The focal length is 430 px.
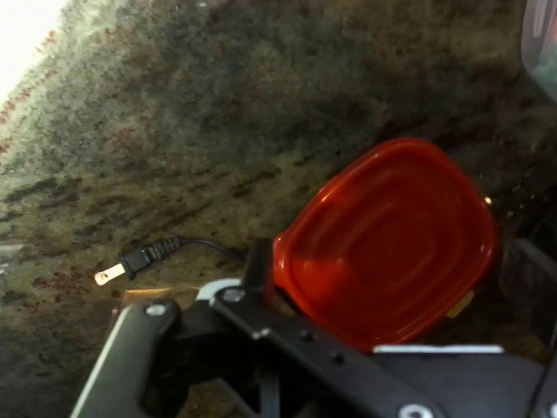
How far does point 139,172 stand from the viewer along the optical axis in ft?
0.903

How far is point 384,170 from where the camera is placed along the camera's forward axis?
0.292 m

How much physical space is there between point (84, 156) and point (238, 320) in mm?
202

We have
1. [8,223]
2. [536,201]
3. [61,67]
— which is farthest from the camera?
[536,201]

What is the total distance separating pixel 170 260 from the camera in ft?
0.990

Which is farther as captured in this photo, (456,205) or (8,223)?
(456,205)

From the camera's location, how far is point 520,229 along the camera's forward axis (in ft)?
1.127

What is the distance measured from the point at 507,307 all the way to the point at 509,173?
131 millimetres

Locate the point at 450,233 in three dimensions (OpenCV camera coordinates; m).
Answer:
(0.134, 0.019, 0.323)

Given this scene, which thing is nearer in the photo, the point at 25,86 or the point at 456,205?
the point at 25,86

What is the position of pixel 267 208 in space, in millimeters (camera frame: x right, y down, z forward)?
(-7, 0, 299)

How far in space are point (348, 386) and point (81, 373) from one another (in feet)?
1.010

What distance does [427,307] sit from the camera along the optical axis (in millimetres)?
343

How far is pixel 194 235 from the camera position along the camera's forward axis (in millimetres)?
297

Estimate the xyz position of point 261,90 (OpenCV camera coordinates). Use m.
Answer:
(-0.010, -0.074, 0.268)

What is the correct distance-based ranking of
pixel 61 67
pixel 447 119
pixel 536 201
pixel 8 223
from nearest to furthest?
pixel 61 67 → pixel 8 223 → pixel 447 119 → pixel 536 201

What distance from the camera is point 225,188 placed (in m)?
0.288

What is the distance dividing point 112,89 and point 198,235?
10.6 centimetres

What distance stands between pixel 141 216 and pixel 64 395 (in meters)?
0.157

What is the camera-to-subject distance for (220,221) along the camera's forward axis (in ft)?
0.973

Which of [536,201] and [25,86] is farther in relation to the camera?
[536,201]

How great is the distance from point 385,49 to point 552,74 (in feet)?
0.331

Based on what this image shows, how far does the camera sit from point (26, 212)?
0.897 ft
